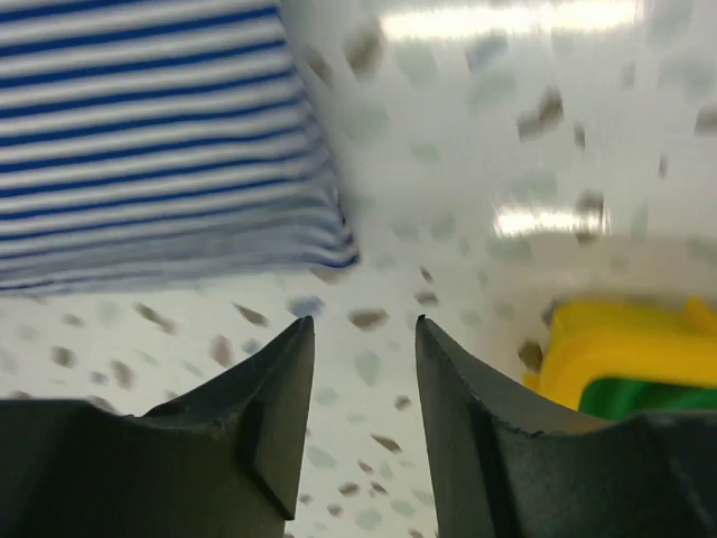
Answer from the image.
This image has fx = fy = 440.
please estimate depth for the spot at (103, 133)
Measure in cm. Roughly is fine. 19 cm
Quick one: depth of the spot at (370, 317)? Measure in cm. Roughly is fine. 23 cm
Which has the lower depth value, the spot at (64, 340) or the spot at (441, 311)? The spot at (441, 311)
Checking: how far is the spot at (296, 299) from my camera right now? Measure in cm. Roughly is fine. 24 cm
